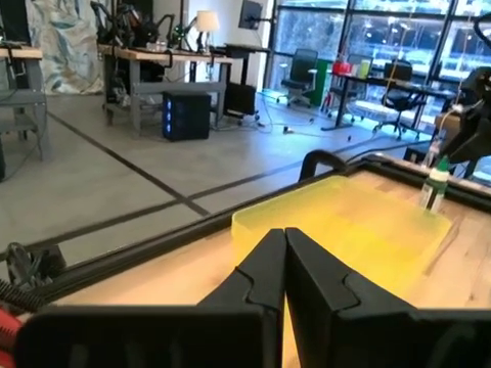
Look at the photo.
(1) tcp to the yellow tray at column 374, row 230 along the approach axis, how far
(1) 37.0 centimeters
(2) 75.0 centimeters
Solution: 1
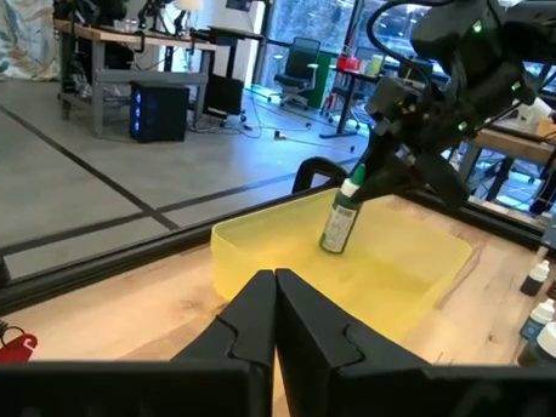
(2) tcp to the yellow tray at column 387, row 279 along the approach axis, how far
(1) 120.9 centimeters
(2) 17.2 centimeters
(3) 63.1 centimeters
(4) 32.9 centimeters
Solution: 4
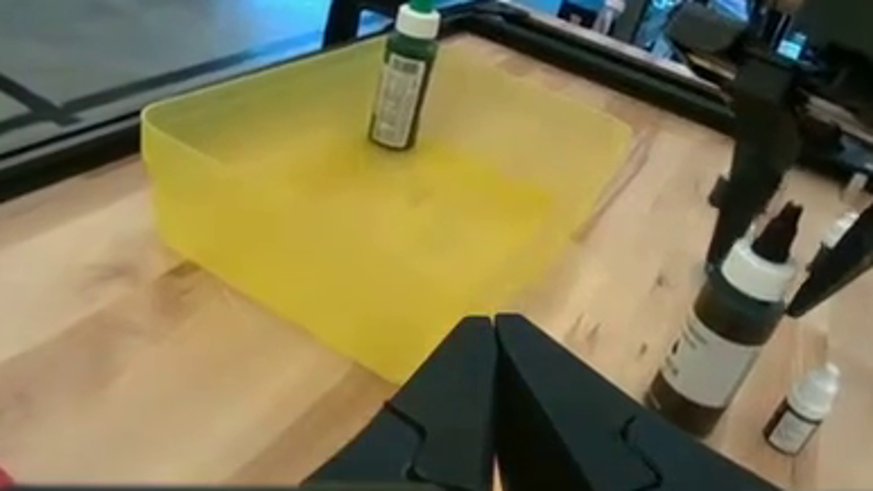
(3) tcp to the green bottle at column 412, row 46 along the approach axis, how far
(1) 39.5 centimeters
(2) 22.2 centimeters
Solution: 1
